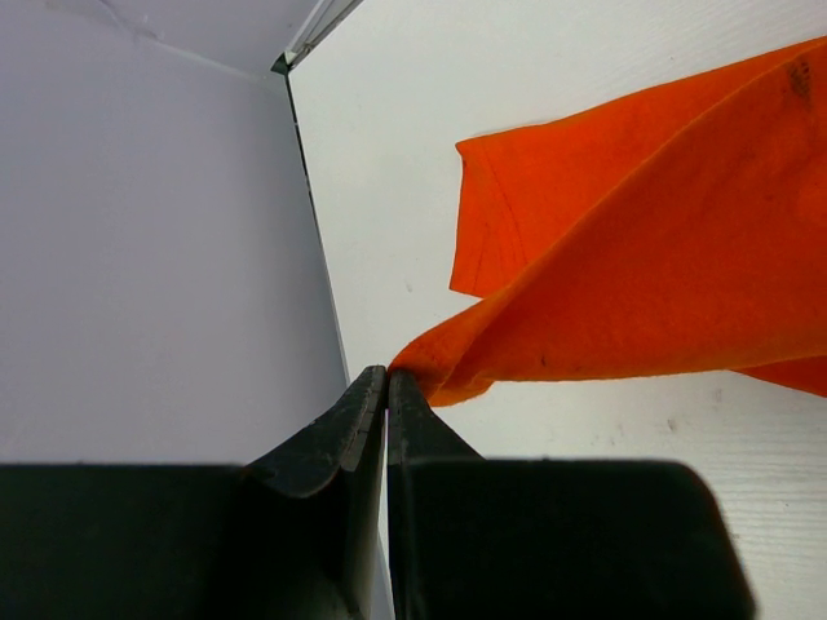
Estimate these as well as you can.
What is the depth value of the orange cloth at column 641, row 235?
(A) 41.7 cm
(B) 22.9 cm
(C) 75.8 cm
Answer: B
Is the orange cloth at column 641, row 235 on the gripper's right or left side?
(A) right
(B) left
Answer: A
